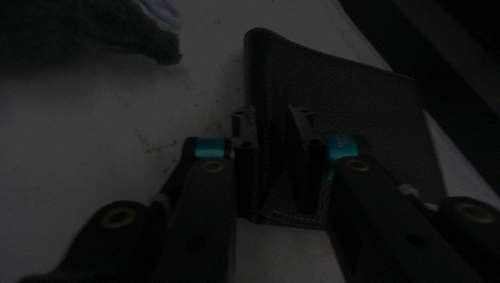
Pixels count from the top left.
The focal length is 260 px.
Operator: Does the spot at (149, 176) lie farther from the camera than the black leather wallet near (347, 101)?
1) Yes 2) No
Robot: 2
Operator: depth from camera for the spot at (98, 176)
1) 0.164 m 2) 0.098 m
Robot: 2
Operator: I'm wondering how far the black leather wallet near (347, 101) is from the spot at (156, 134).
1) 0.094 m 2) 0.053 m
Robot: 1
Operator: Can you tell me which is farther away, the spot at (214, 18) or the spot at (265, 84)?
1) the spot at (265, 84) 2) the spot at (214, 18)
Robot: 2
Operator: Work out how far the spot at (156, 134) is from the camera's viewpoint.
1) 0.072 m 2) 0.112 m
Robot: 2
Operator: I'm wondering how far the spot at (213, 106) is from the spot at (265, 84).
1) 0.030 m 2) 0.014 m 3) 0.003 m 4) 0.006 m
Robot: 1
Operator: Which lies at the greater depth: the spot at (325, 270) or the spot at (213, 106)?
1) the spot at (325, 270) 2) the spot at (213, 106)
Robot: 2
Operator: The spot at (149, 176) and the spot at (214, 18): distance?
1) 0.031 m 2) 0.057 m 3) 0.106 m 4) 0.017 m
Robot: 3
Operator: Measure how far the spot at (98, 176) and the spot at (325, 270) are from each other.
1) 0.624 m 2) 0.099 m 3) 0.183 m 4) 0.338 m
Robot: 2
